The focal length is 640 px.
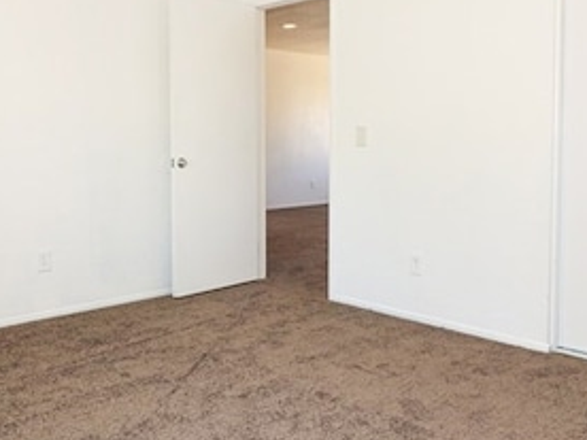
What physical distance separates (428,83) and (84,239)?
8.09 feet

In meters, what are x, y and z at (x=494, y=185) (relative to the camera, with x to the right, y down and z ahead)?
(1.14, -0.20, 3.61)

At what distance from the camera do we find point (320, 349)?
3.54 m

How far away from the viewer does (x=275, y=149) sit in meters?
9.79

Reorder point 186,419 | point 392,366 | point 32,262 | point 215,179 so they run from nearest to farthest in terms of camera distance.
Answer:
point 186,419 < point 392,366 < point 32,262 < point 215,179

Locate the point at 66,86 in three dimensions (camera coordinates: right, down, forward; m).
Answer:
(-1.48, -0.88, 4.11)

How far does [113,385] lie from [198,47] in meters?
2.58

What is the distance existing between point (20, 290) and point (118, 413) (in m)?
1.65

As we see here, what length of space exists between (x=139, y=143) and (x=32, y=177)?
80 centimetres

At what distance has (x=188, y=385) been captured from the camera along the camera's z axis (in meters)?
3.03

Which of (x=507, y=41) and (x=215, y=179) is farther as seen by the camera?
(x=215, y=179)

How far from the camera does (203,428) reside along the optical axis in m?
2.60

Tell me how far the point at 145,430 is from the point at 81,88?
2.49 meters

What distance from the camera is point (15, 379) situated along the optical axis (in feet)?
10.2

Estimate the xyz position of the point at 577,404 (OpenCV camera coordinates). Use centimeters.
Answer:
(123, 79, 280)

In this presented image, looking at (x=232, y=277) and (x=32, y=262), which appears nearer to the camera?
(x=32, y=262)

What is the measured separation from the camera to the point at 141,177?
456cm

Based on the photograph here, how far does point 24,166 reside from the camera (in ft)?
13.0

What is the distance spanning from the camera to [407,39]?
393 centimetres

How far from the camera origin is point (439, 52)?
12.4 ft

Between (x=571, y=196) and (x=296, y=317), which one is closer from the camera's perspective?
(x=571, y=196)

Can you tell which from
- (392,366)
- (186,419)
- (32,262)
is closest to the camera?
(186,419)

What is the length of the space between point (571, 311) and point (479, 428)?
1.19 metres
